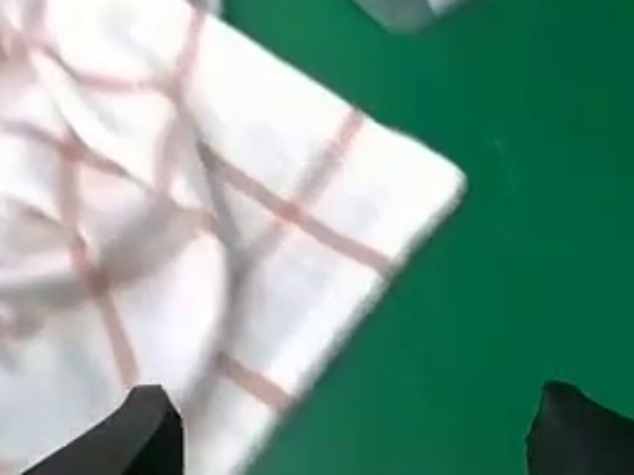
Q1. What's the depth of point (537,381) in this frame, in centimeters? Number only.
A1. 22.3

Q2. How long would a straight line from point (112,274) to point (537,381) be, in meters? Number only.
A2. 0.136

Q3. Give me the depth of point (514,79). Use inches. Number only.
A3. 11.3

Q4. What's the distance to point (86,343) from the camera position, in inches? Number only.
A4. 9.3

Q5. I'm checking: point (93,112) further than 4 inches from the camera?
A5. Yep.

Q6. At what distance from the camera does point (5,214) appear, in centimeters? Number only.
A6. 24.5

